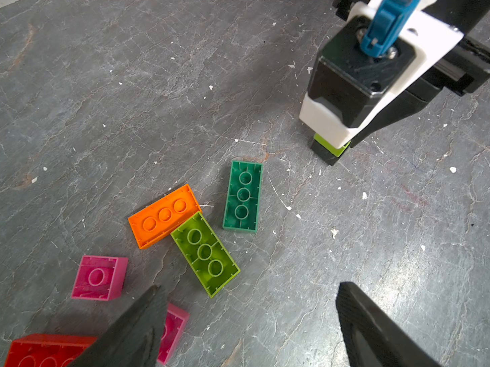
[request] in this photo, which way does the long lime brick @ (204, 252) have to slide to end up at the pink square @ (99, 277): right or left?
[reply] left
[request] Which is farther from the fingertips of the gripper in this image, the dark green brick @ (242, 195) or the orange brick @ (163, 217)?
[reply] orange brick
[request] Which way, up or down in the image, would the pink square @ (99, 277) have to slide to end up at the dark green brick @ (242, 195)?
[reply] up
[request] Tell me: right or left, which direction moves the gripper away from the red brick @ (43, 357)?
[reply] right
